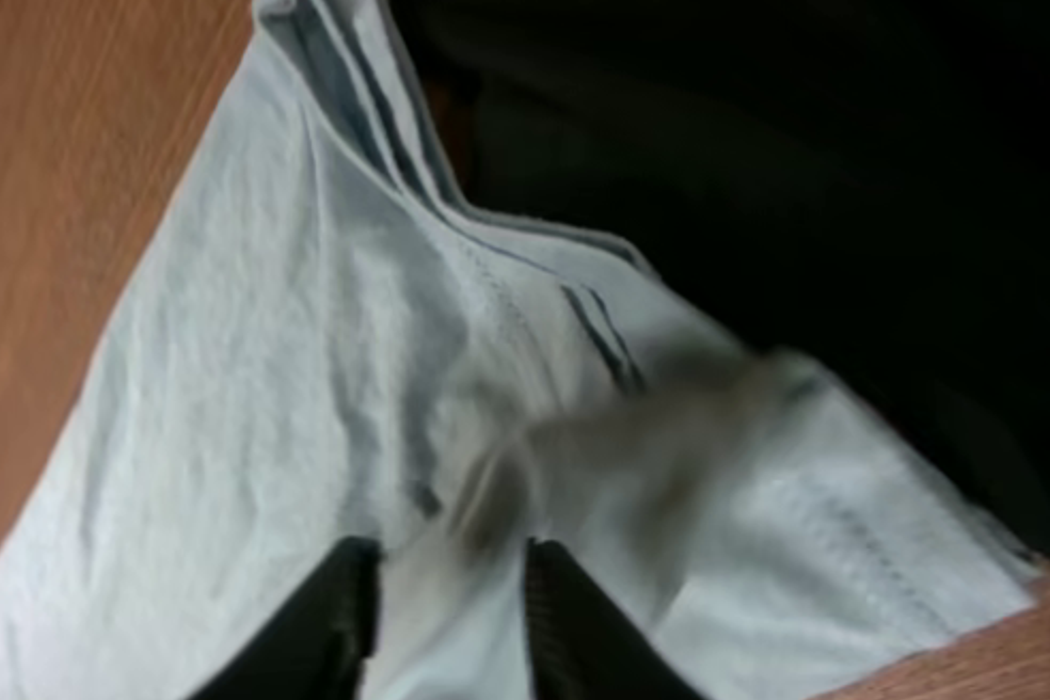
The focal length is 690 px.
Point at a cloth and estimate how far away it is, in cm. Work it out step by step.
Position in the image: (363, 336)
Endpoints: (117, 307), (891, 660)
Apparent size = √((891 - 117)² + (660 - 307)²) = 851 px
Real size ≈ 25.2 cm
Depth = focal length × real size / apparent size = 690 × 25.2 / 851 = 20.4 cm
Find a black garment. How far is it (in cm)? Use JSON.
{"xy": [829, 107], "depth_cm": 12.2}
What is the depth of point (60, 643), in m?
0.34
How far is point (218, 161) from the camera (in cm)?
21.2
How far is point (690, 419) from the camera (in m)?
0.15
